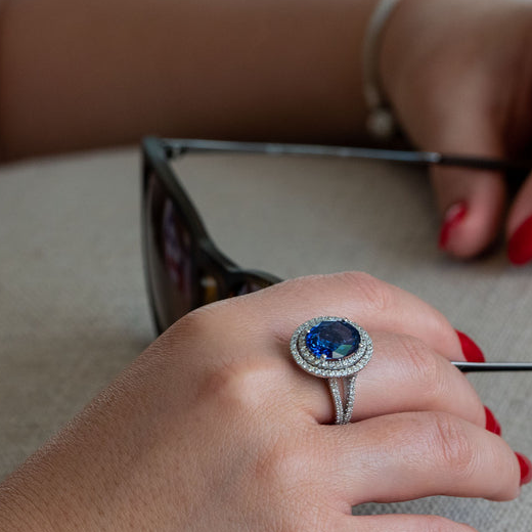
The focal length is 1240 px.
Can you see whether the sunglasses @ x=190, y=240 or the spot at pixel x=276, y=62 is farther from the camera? The spot at pixel x=276, y=62 is more distant.
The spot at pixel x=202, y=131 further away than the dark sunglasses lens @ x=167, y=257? Yes.
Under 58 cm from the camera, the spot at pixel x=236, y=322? Yes.
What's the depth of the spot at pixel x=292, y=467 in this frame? Around 24.2 cm.
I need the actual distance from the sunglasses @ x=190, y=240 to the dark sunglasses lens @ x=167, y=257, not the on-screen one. Looks like 1.9 cm.
